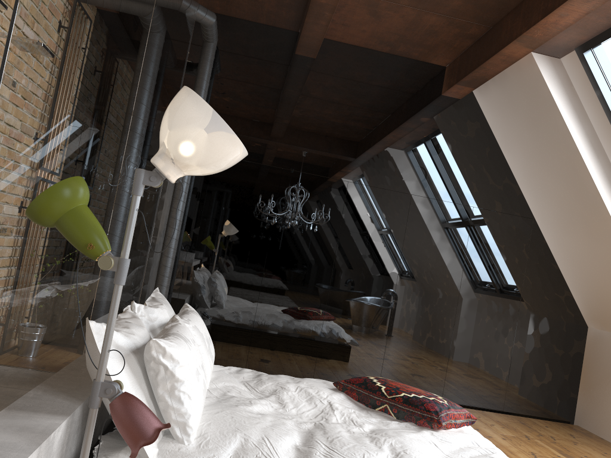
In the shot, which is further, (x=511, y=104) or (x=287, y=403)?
(x=511, y=104)

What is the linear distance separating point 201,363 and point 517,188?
13.7 feet

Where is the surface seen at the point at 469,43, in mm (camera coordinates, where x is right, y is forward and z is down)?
(1496, 4815, -1686)

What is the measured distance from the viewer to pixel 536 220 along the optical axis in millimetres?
5473

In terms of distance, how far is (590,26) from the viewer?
381cm

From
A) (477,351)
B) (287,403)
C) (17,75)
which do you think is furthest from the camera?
(477,351)

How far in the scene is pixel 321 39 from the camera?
476 cm

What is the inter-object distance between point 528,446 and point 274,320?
95.3 inches

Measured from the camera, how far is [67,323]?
7.55 feet

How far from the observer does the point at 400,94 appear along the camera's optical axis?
5341 millimetres

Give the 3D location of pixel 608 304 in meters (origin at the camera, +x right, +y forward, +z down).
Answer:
(2.86, 5.00, 0.71)

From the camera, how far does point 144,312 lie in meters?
2.78

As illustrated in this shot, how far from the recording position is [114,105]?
238 cm

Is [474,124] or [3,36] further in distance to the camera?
[474,124]

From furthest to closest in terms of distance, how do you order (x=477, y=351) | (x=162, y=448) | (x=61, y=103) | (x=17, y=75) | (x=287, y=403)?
(x=477, y=351) → (x=287, y=403) → (x=162, y=448) → (x=61, y=103) → (x=17, y=75)

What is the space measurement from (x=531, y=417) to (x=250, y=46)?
4681 millimetres

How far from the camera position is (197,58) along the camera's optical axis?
5.09 m

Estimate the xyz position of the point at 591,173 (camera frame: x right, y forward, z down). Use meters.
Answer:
(2.37, 4.39, -0.46)

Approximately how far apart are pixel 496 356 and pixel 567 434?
0.92 meters

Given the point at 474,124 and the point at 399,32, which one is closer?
the point at 399,32

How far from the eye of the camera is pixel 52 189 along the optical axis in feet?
4.60

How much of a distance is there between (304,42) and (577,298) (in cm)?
377

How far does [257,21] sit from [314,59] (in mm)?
662
